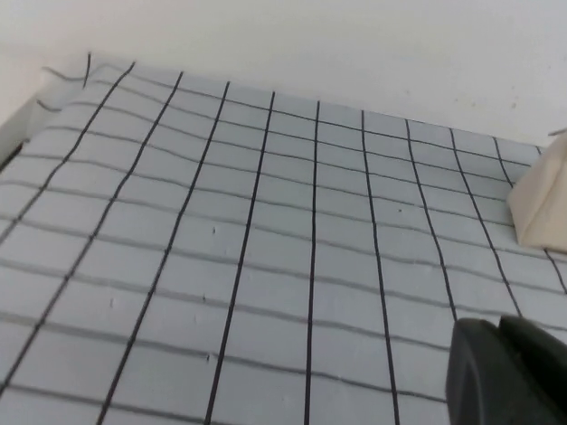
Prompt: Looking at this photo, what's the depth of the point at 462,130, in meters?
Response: approx. 0.622 meters

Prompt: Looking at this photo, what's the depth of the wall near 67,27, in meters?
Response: approx. 0.581 meters

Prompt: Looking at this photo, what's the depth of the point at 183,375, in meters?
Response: approx. 0.277 meters

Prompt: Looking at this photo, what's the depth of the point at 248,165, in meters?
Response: approx. 0.470 meters

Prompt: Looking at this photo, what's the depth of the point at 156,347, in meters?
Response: approx. 0.289 meters

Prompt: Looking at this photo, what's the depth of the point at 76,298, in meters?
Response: approx. 0.306 meters

